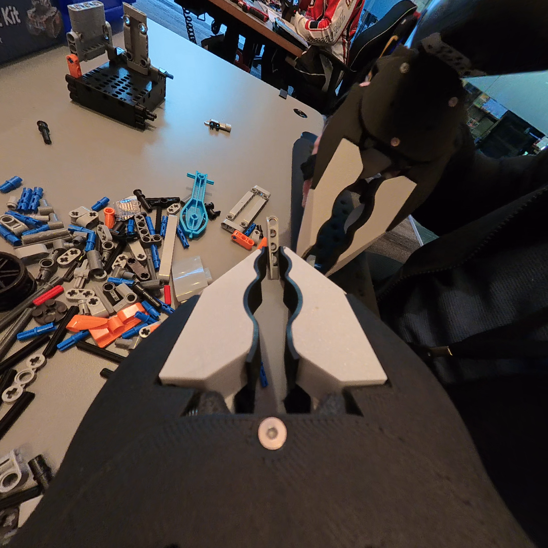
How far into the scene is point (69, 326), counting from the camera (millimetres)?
138 mm
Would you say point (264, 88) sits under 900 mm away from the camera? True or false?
True
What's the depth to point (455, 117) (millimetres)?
158 mm
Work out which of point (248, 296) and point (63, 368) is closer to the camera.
Point (248, 296)
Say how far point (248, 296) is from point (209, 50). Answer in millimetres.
2312 mm
